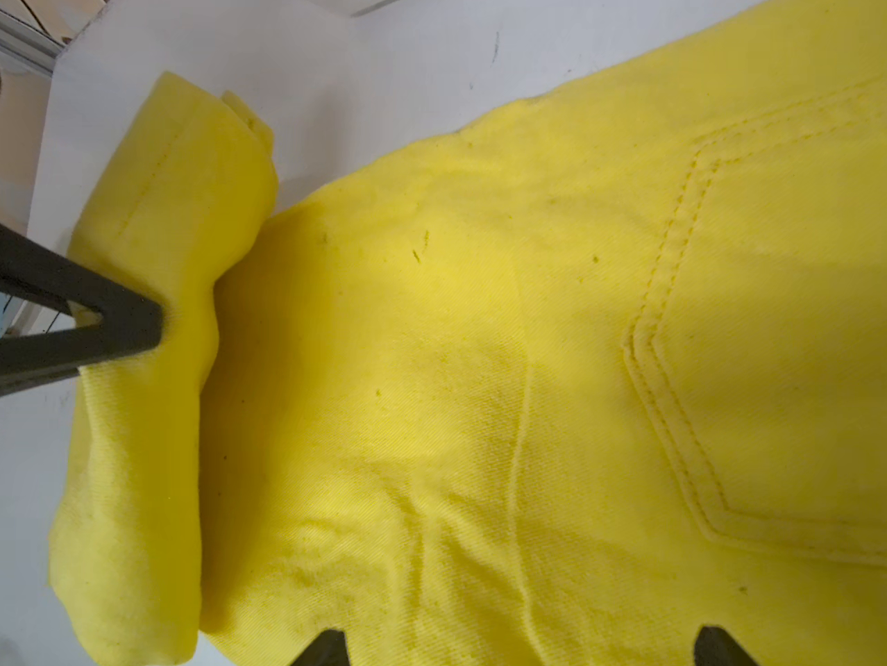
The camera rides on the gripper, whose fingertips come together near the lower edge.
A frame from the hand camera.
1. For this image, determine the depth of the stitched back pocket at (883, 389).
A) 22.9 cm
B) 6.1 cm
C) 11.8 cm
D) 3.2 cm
C)
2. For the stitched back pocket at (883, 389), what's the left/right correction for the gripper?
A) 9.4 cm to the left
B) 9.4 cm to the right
B)
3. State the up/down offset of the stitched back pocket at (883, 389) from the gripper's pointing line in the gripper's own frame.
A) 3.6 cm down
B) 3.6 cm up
B)
